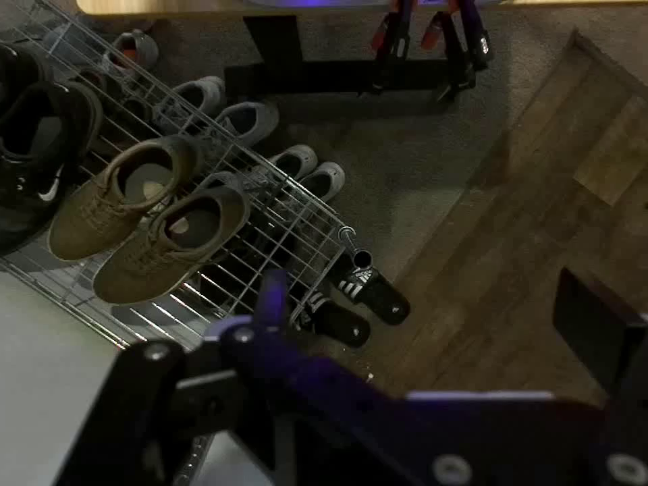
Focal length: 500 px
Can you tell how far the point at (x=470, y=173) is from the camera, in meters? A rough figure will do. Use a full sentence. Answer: The estimated depth of the point at (x=470, y=173) from the camera is 1.48 meters.
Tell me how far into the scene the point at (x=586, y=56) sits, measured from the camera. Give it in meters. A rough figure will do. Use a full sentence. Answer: The point at (x=586, y=56) has a depth from the camera of 1.46 meters.
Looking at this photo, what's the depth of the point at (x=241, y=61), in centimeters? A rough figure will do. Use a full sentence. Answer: The point at (x=241, y=61) has a depth from the camera of 145 centimeters.
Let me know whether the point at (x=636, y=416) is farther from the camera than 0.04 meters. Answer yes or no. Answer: yes
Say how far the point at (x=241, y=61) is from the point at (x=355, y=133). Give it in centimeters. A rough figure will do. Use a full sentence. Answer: Measured in 3D, the distance from the point at (x=241, y=61) to the point at (x=355, y=133) is 39 centimeters.
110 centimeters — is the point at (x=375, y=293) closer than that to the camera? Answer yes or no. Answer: no
